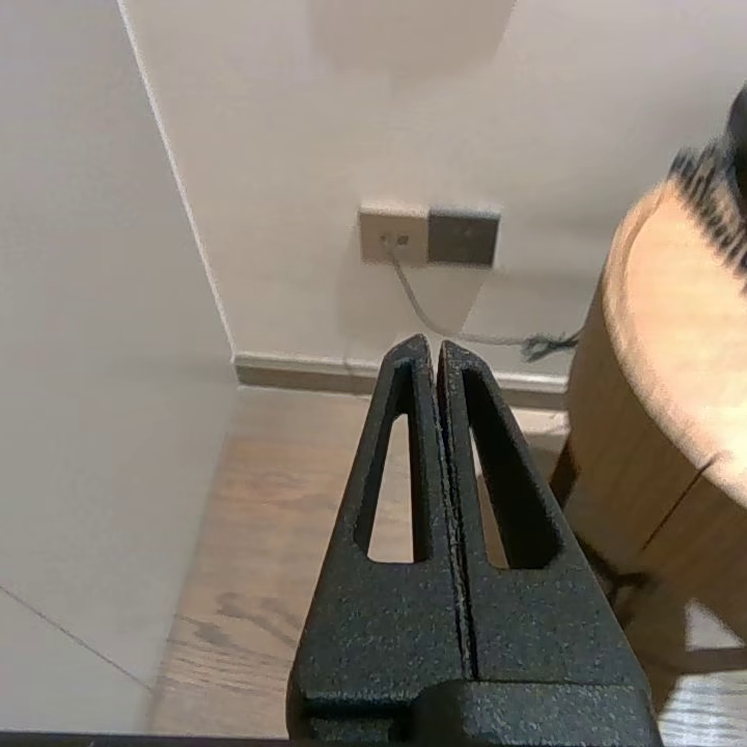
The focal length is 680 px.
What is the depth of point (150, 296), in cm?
78.1
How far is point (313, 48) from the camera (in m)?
0.658
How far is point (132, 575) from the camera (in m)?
0.797
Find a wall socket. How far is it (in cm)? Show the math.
Pixel: (444, 234)
Opposite edges: (359, 231), (495, 241)
Apparent size = sqrt((495 - 359)**2 + (241 - 231)**2) = 136 px
Physical size ~ 16.9 cm
Depth = focal length * physical size / apparent size = 680 * 16.9 / 136 = 84.5 cm
